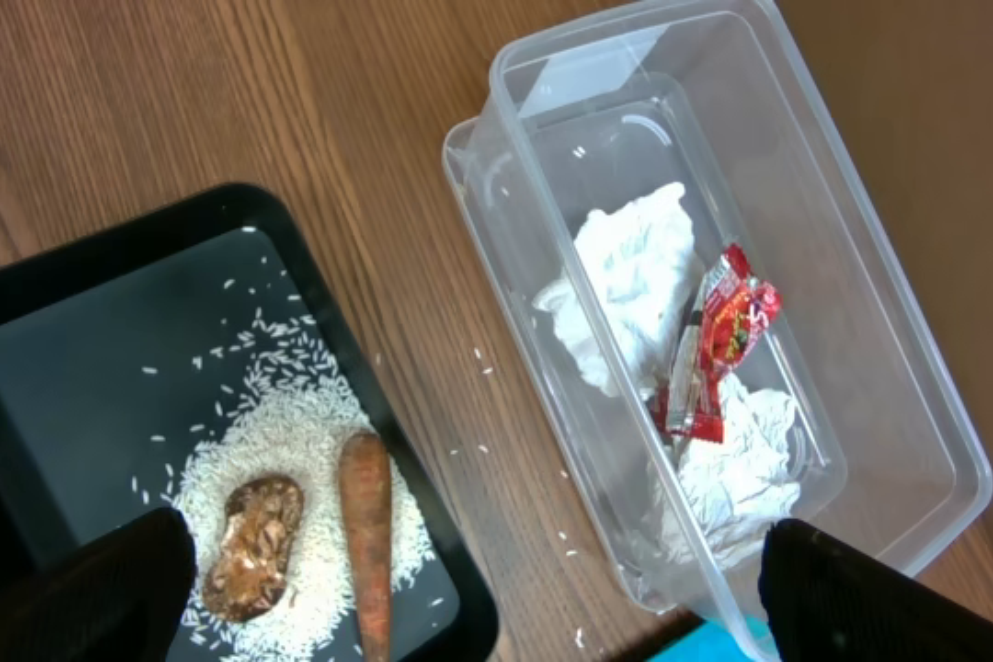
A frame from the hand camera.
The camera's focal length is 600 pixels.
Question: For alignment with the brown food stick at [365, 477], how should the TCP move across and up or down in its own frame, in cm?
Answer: left 5.7 cm; down 12.3 cm

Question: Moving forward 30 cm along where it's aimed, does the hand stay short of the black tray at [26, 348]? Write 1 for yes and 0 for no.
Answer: 0

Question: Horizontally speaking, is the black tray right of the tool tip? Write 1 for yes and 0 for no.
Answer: 0

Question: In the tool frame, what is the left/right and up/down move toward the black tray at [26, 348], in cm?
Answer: left 21.9 cm; down 6.1 cm

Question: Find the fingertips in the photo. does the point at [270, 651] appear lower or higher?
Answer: lower

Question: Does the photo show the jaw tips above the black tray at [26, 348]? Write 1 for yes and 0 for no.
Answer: 0

